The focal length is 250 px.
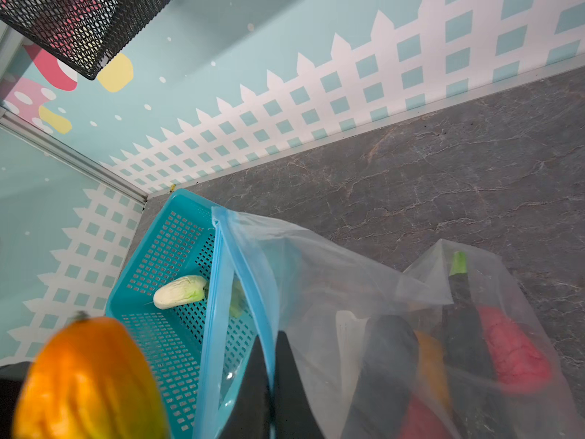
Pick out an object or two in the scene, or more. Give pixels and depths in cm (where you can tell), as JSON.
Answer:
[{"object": "zipper", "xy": [216, 284]}, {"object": "white-green cabbage", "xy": [180, 292], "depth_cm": 45.6}]

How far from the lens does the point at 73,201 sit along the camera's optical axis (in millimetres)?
649

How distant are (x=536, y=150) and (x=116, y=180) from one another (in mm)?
961

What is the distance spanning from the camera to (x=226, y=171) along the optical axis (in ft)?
2.131

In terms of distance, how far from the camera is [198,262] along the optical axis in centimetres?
53.2

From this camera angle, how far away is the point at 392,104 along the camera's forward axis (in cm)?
45.8

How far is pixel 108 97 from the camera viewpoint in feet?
1.600

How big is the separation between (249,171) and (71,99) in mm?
420

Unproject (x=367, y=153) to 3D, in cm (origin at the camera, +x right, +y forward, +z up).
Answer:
(13.0, 43.9, 10.9)

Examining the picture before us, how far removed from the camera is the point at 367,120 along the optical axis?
491mm

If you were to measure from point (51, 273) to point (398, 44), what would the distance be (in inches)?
35.29

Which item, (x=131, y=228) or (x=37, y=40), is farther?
(x=131, y=228)

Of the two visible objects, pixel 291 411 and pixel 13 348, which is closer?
pixel 291 411

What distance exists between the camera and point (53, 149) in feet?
1.984

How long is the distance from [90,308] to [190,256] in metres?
0.397

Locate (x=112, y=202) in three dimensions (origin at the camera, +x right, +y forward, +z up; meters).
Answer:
(-0.579, 0.742, 0.051)

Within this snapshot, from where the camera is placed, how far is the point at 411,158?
0.398 m

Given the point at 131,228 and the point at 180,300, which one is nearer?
the point at 180,300
